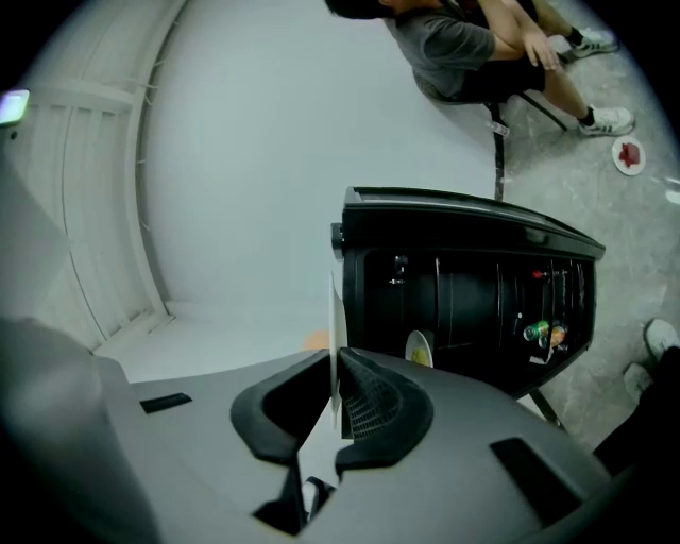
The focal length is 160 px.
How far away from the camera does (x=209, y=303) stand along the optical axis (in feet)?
3.27

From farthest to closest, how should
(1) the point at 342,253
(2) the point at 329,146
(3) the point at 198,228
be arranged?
(3) the point at 198,228 → (2) the point at 329,146 → (1) the point at 342,253

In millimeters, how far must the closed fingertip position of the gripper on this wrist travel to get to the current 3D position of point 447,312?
570

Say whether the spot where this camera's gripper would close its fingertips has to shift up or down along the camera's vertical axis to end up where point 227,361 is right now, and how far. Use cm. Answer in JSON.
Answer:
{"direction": "down", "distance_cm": 47.4}

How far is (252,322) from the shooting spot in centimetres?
100.9

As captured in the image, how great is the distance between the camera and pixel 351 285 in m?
0.24

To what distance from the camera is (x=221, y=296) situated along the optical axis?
3.181 feet

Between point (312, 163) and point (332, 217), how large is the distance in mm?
279

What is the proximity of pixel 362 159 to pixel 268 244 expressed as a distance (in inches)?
25.56

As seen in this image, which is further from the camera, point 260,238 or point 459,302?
point 260,238

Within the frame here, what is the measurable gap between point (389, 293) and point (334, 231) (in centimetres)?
33.9

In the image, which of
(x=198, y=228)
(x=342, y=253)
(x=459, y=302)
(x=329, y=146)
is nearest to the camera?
(x=342, y=253)

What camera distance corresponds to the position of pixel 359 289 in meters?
0.24

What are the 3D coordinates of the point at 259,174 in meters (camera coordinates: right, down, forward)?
(-0.411, -0.487, 0.691)

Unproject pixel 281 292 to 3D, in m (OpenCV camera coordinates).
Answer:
(-0.360, 0.133, 0.927)

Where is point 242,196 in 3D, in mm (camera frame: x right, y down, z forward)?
(-522, -398, 731)

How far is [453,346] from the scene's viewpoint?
19.64 inches

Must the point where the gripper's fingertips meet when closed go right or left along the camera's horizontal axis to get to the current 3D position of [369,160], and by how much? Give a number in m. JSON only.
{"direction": "right", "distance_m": 0.141}

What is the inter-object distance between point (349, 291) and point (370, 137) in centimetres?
77.7

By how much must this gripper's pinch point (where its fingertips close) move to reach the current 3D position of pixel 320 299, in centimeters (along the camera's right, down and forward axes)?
(-11.3, 11.4, 82.1)

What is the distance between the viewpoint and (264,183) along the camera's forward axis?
2.321ft

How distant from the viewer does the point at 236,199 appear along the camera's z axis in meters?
0.74

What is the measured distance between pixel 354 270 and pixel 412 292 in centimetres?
32.2

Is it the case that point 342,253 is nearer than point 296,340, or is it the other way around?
point 342,253

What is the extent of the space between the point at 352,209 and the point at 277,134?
2.618 feet

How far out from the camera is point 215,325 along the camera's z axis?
101.2 centimetres
